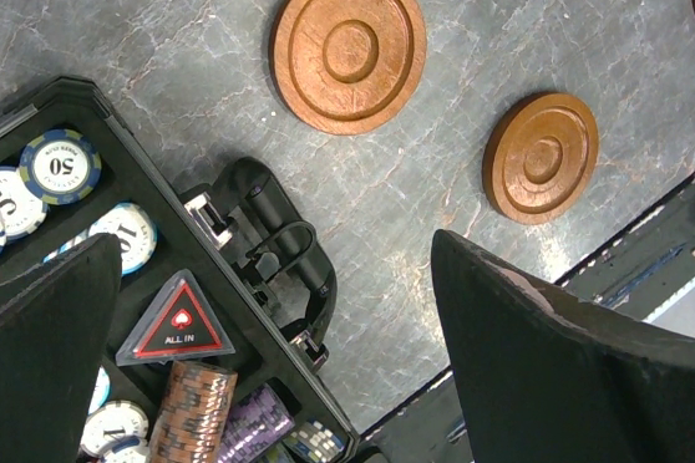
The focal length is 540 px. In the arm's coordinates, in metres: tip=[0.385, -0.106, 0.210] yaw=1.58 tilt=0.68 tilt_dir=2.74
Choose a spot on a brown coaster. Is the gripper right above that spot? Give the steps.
Brown coaster: at (350, 29)
Spot straight below the gripper: (174, 121)
Gap right in the picture ≈ 0.115 m
Gap up in the picture ≈ 0.055 m
Picture right, in the arm's axes = (cos(yaw), sin(yaw)) = (cos(1.58), sin(1.58)) = (-0.009, 1.000)
Picture up, in the arm's axes = (-sin(yaw), cos(yaw)) = (-1.000, -0.009)
Move = gap right × picture right + gap up × picture up = 0.115 × (-0.009, 1.000) + 0.055 × (-1.000, -0.009) = (-0.056, 0.115) m
Goal = tip + move = (0.385, -0.106) + (-0.056, 0.115) = (0.329, 0.009) m
Distance to move = √((-0.056)² + 0.115²) = 0.128 m
Lined up (within 0.02 m)? 0.128 ≥ 0.02, so no
